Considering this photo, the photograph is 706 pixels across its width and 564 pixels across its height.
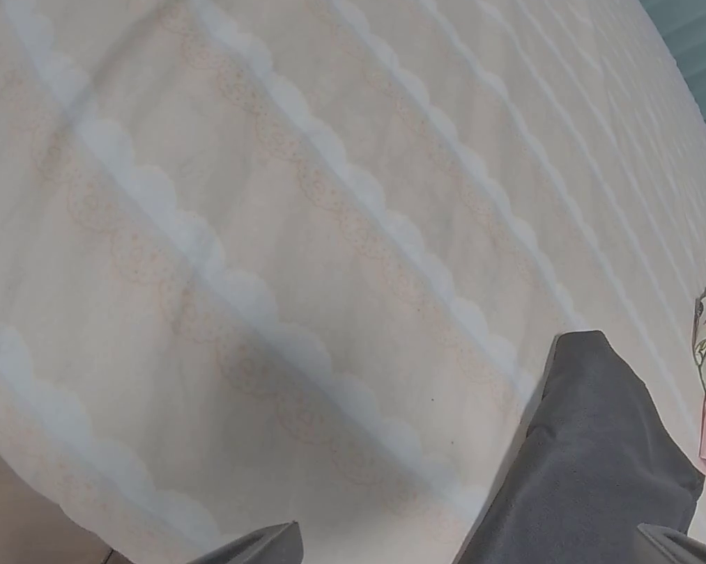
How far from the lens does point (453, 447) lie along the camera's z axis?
158mm

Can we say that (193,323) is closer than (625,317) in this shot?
Yes

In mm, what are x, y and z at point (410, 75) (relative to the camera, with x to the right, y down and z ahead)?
(27, -124, 207)

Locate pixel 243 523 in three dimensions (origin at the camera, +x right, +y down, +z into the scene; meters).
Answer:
(-0.046, 0.085, 0.118)

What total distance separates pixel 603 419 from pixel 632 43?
72.8 cm

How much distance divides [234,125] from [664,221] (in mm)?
475

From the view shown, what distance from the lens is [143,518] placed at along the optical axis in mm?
109

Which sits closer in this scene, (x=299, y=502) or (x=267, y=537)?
(x=267, y=537)

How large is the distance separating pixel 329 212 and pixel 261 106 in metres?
0.06

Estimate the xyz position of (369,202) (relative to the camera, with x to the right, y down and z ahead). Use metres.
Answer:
(0.007, -0.037, 0.174)

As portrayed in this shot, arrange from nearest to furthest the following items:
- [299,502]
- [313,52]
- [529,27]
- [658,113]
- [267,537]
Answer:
1. [267,537]
2. [299,502]
3. [313,52]
4. [529,27]
5. [658,113]

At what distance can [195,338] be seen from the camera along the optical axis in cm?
13.1

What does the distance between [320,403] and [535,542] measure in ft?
0.45

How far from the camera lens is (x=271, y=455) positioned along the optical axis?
0.13m

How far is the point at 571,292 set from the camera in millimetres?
227

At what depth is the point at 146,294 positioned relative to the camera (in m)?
0.13

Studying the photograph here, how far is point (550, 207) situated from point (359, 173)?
0.15 m

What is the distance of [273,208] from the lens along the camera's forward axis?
0.506 feet

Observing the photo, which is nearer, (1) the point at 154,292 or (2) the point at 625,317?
(1) the point at 154,292

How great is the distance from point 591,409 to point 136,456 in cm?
21.8

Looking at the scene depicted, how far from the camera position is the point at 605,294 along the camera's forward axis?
247mm

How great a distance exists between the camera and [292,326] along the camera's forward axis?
0.14 meters

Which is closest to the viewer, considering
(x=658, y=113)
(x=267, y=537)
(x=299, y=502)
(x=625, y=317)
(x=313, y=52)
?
(x=267, y=537)
